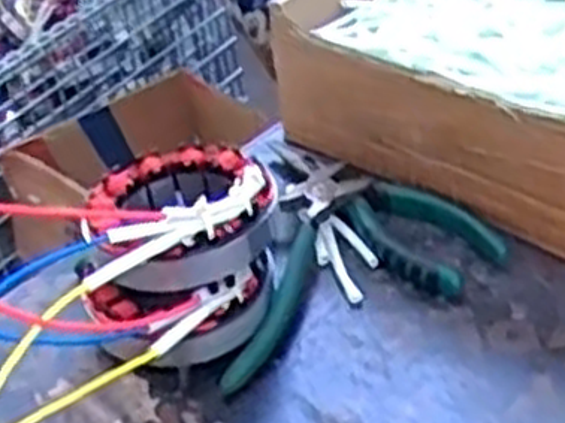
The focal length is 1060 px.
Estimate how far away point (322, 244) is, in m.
0.549
